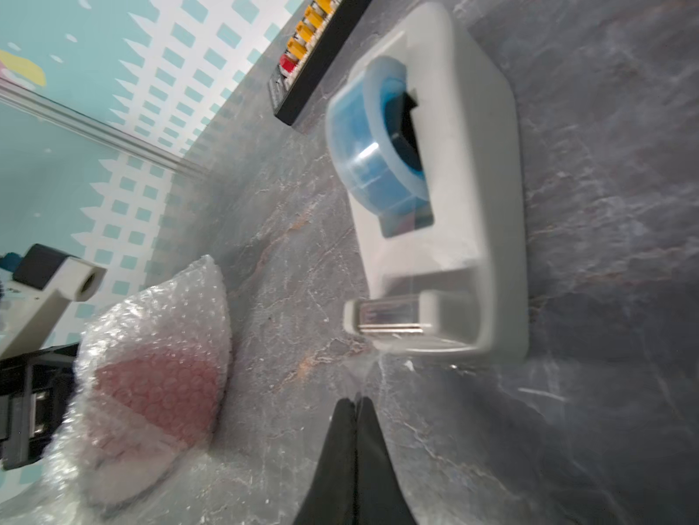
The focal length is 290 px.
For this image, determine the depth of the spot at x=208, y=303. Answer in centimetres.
22.1 centimetres
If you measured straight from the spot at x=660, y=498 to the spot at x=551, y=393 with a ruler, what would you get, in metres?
0.028 metres
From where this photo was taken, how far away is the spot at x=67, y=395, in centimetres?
23.0 centimetres
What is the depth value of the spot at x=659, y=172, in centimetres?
8.2 centimetres
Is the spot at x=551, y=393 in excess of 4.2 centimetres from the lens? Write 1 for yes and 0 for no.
1
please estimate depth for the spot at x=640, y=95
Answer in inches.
3.5 inches
